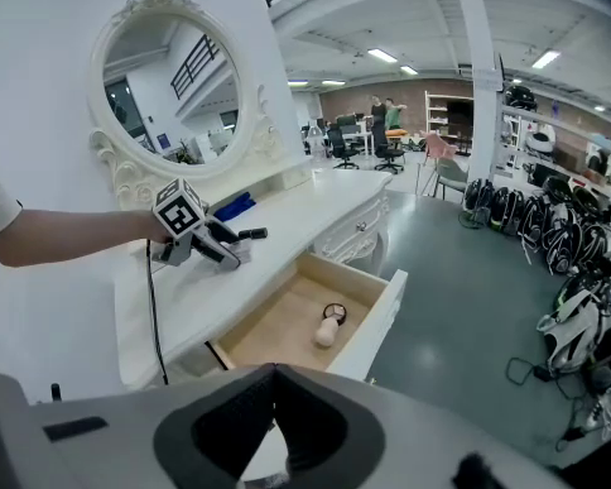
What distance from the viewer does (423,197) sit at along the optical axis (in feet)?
7.81

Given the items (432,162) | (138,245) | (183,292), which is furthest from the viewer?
(432,162)

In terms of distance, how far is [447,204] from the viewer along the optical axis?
2144 millimetres

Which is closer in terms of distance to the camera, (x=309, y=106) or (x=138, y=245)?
(x=138, y=245)

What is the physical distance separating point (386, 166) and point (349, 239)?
4252 millimetres

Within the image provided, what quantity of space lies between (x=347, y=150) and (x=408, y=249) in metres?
3.90

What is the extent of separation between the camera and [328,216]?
491mm

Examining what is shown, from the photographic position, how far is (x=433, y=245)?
5.077 ft

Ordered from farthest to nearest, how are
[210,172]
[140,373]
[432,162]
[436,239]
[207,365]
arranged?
[432,162]
[436,239]
[210,172]
[207,365]
[140,373]

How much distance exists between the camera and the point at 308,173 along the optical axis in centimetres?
78.9

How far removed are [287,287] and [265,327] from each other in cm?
12.9

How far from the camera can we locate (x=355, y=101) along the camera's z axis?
17.017ft

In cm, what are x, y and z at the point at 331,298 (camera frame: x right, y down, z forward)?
(6.4, 12.8, 44.5)

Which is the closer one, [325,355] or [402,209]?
[325,355]

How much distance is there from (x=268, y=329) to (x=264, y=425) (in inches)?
13.38

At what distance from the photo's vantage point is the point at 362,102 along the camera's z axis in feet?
16.73

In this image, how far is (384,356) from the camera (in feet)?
2.81

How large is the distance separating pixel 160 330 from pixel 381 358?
98.4cm

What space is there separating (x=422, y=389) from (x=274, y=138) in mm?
1309

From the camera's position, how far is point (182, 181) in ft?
0.92

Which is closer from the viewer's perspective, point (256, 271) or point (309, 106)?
point (256, 271)

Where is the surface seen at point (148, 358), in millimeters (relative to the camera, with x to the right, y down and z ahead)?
(-255, 182, 213)

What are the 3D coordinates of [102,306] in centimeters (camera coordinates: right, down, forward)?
(-60.8, 16.9, 36.3)
